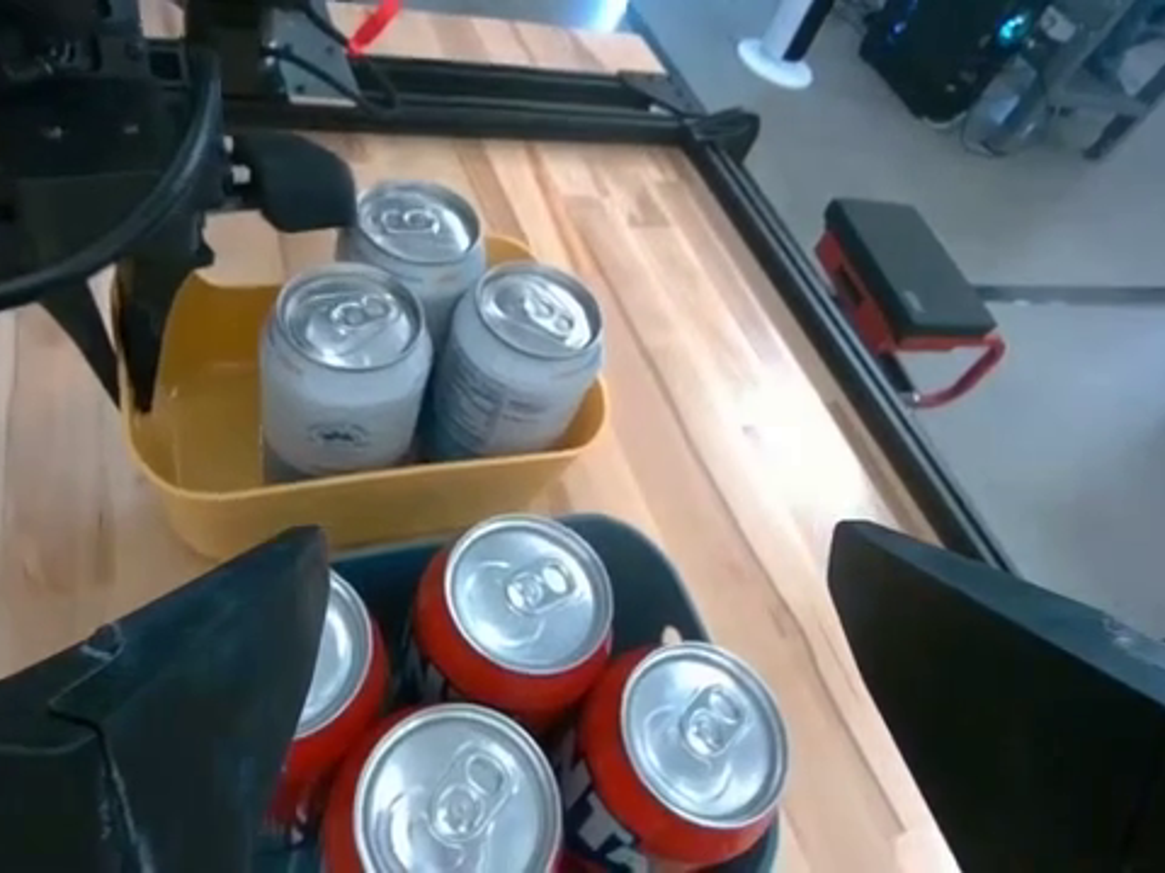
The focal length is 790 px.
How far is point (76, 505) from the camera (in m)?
0.349
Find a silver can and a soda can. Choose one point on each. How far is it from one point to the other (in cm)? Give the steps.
Silver can: at (343, 338), depth ~ 28.8 cm
Soda can: at (445, 803), depth ~ 20.0 cm
Offset in the image plane ~ 13.7 cm
Depth offset = 28.8 - 20.0 = 8.8 cm
Straight-line distance = sqrt(offset in the image plane**2 + depth offset**2) = sqrt(13.7**2 + 8.8**2) = 16.3 cm
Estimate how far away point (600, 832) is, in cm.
23.4
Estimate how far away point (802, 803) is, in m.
0.355
